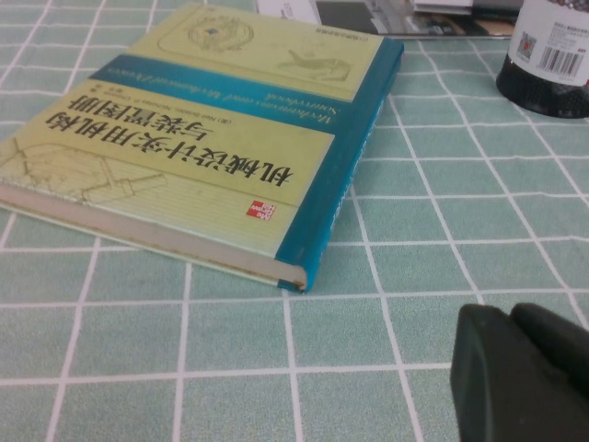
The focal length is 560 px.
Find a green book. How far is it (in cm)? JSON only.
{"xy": [231, 129], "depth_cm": 36.4}
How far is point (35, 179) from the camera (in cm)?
31.5
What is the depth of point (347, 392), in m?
0.25
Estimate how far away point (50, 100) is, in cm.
42.6
